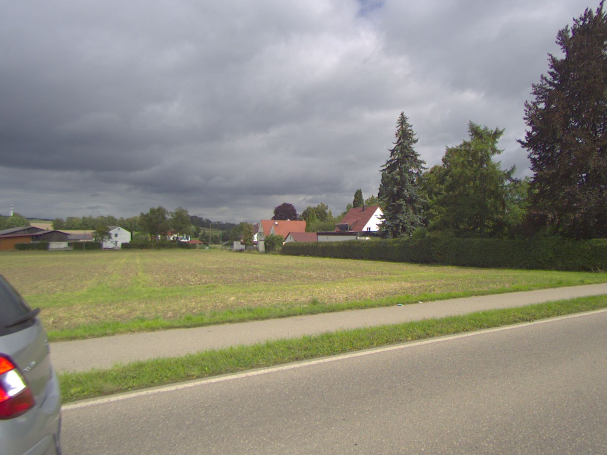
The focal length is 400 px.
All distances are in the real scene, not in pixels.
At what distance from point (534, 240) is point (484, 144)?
1573 centimetres

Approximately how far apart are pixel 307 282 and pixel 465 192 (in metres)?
31.6

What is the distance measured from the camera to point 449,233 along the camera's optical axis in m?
44.5

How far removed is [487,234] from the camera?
147 ft

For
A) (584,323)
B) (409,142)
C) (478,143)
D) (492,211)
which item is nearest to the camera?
(584,323)

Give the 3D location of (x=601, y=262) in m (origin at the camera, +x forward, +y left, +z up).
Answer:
(28.08, -21.02, -2.41)

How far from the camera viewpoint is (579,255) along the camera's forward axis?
30.1 meters

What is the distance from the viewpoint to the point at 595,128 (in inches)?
1284

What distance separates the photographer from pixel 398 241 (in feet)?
168

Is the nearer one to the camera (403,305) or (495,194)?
(403,305)

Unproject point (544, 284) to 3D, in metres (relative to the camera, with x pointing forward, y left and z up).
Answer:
(16.65, -10.05, -2.27)

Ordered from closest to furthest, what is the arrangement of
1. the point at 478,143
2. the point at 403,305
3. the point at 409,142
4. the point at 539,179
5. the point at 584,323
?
1. the point at 584,323
2. the point at 403,305
3. the point at 539,179
4. the point at 478,143
5. the point at 409,142

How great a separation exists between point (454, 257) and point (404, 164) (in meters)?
24.1

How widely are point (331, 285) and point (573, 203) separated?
22211 mm

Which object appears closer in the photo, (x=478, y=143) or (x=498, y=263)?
(x=498, y=263)

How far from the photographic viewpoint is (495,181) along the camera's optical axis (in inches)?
1749

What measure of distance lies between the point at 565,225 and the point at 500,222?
10.4m

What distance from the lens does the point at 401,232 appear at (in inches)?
2470

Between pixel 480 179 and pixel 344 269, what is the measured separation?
23730 mm

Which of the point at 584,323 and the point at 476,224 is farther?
the point at 476,224

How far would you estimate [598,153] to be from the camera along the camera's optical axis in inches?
1257

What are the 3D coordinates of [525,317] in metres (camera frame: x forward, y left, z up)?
(7.14, -3.96, -1.54)

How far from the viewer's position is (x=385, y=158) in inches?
2588
